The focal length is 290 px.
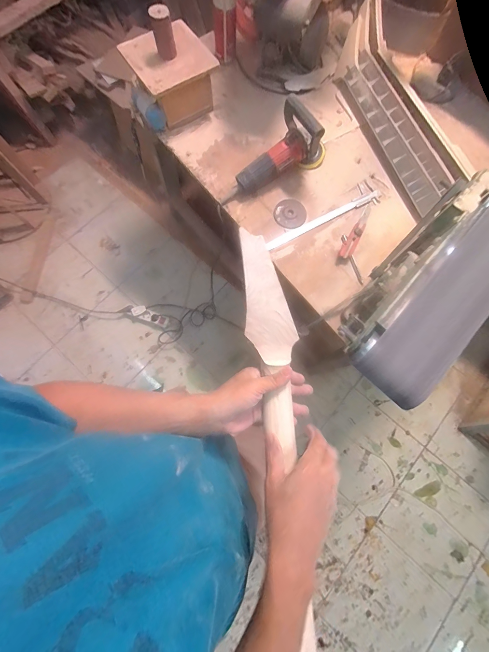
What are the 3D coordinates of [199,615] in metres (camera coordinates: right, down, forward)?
(-0.036, 0.233, 0.244)

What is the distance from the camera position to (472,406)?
1.30 metres

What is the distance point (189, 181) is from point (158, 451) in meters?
1.44

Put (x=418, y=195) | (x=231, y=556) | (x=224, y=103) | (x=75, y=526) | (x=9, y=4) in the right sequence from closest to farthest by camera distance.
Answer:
(x=75, y=526), (x=231, y=556), (x=418, y=195), (x=224, y=103), (x=9, y=4)

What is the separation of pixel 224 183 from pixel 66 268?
108.9 centimetres

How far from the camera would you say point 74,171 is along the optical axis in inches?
60.19

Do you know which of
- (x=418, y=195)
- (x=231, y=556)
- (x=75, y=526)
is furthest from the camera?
(x=418, y=195)

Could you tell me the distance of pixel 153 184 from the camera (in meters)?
1.52

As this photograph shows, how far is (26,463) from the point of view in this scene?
210 mm

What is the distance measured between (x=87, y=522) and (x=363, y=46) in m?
1.26

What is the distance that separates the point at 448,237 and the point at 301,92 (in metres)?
0.70

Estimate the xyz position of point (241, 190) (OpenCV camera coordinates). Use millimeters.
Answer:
(-8, -368, 757)

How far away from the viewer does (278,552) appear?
1.021 ft

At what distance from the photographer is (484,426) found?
1.18 meters

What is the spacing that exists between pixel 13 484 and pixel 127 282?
1.36m

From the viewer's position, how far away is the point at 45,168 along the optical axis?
1.62 m

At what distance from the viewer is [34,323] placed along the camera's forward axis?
1.41m

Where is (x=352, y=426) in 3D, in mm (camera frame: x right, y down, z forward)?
(480, 442, 1289)

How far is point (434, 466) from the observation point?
49.91 inches

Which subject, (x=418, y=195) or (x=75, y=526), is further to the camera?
(x=418, y=195)

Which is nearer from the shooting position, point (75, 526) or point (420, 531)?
point (75, 526)

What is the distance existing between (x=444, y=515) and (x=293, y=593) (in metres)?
1.32
